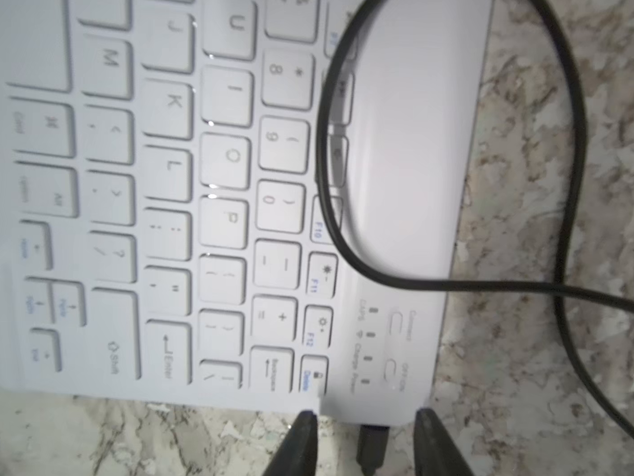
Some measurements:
The gripper's remaining advance to be level with the slim white rectangular wireless keyboard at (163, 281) is 0.8 inches.
To line up with the slim white rectangular wireless keyboard, the gripper must shift left.
